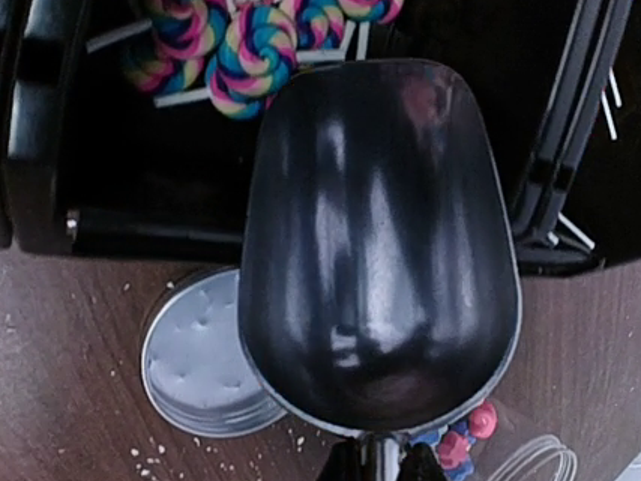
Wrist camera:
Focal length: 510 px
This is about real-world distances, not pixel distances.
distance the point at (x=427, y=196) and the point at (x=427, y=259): My estimate is 1.3 cm.
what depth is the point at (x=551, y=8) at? 10.9 cm or so.
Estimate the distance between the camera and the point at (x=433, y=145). Maybe 10.4 cm.
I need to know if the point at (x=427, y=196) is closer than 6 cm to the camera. no
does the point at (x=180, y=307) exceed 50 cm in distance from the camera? no
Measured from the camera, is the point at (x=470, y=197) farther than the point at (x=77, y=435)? no
